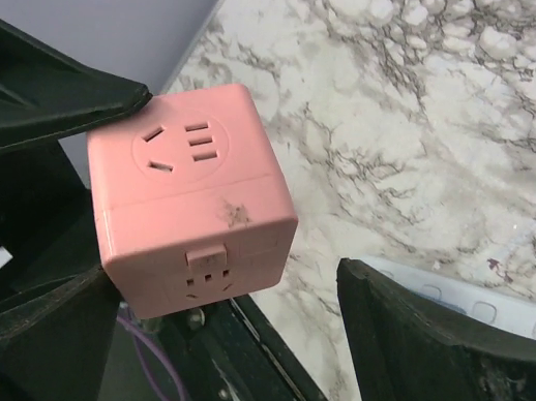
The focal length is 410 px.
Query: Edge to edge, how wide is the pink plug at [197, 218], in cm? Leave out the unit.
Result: 5.6
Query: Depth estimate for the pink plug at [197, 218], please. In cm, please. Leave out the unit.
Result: 11.4
